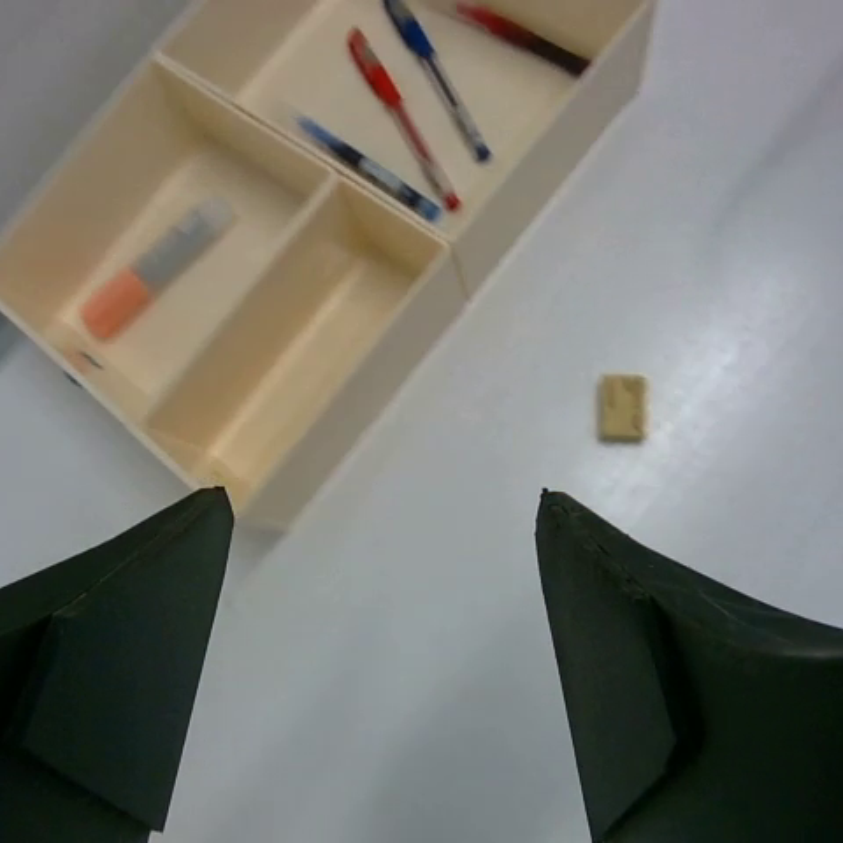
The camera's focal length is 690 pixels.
Are the fingertips left or right of the red pen near x=367, y=60 from this viewpoint?
Answer: right
Which lateral side of the fingertips, as seen in the photo, is the blue pen near x=413, y=36 on?
Answer: right
Moving 80 centimetres along the pointing direction, do the gripper's fingertips undershoot the blue pen near x=413, y=36?
Answer: no
